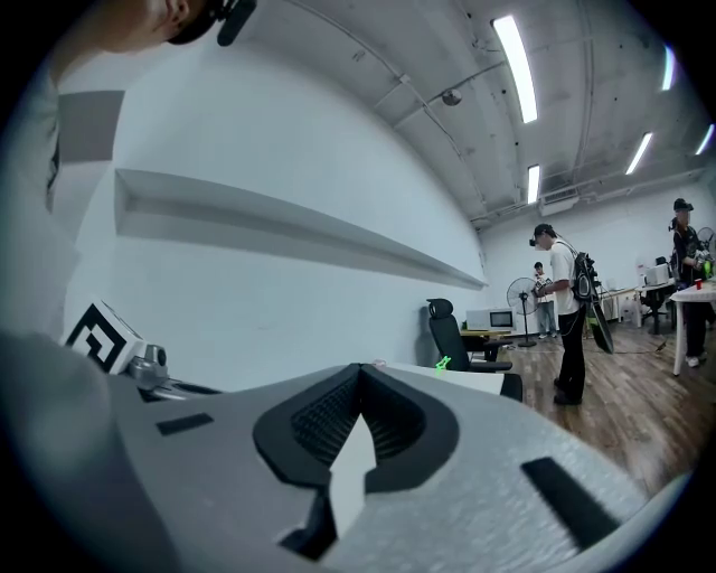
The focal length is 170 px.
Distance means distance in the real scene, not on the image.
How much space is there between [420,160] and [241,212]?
2383 mm

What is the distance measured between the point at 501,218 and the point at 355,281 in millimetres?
5100

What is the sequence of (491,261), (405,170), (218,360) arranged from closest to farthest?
(218,360) → (405,170) → (491,261)

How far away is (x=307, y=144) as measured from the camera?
0.68 metres

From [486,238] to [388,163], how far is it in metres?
4.39

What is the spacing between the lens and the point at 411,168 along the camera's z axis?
1.59m

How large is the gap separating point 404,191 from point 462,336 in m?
1.39

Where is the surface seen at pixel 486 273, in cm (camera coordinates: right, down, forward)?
(334.9, -23.0, 382.5)

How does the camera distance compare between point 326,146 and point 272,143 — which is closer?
point 272,143

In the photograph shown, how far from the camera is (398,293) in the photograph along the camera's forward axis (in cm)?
117.7

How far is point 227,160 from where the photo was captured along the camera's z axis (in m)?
0.42

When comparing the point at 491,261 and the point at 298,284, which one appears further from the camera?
the point at 491,261

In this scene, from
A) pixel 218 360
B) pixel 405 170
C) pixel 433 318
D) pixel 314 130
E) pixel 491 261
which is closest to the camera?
pixel 218 360

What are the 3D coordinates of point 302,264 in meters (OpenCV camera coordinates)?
(-0.252, -0.079, 0.731)

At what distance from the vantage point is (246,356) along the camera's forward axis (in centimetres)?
50.1

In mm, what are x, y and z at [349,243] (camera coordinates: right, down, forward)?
(-53, -224, 949)

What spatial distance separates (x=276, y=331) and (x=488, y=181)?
4.12m

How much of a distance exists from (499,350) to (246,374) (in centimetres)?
404.5

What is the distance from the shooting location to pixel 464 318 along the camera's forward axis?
2.21 metres

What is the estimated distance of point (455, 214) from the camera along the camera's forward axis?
2.57 m

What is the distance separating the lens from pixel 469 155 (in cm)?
206.6

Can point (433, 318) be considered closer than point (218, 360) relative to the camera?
No

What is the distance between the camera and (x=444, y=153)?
1994 mm
